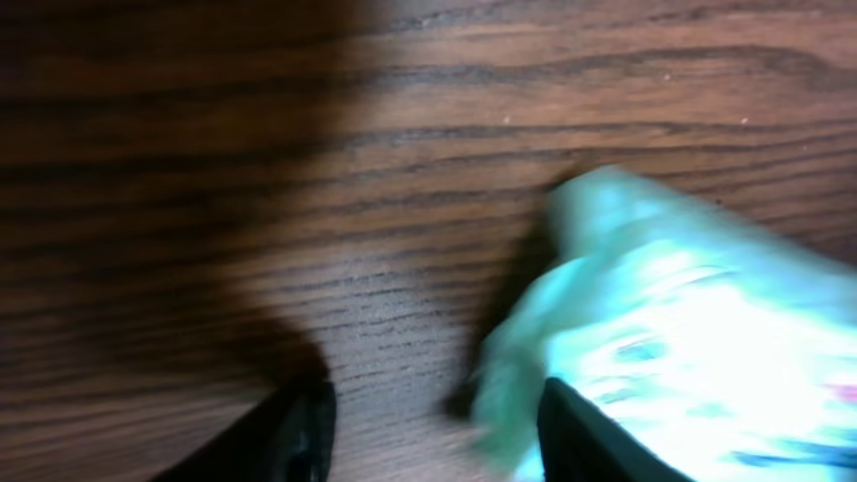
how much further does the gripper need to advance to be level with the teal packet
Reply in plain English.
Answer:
Roughly 0.014m ahead of the tips.
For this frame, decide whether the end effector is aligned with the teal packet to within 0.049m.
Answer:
no
